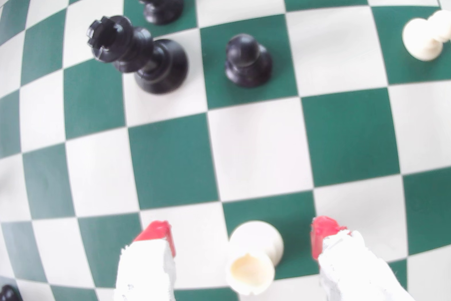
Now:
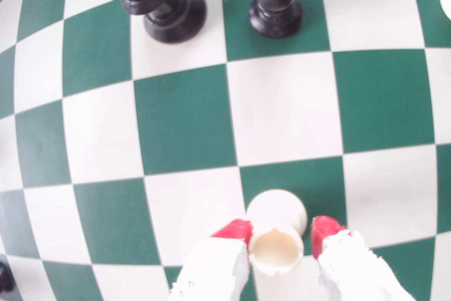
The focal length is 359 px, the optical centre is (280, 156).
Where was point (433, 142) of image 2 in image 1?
[398, 172]
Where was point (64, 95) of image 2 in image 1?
[67, 139]
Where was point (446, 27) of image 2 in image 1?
[409, 63]
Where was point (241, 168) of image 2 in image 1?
[223, 203]
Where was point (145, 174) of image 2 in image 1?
[140, 209]
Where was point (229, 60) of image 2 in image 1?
[209, 108]
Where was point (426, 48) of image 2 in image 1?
[389, 86]
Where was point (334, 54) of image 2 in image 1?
[302, 98]
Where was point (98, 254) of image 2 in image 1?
[100, 278]
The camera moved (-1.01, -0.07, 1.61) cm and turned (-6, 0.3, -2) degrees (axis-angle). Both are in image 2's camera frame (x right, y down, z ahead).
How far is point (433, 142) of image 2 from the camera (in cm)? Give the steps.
Same point in image 1: (398, 172)
Lens distortion: too large to triangulate
Depth ≈ 12.5 cm
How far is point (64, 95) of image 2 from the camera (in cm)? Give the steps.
Same point in image 1: (67, 139)
Lens distortion: too large to triangulate
Depth ≈ 12.3 cm
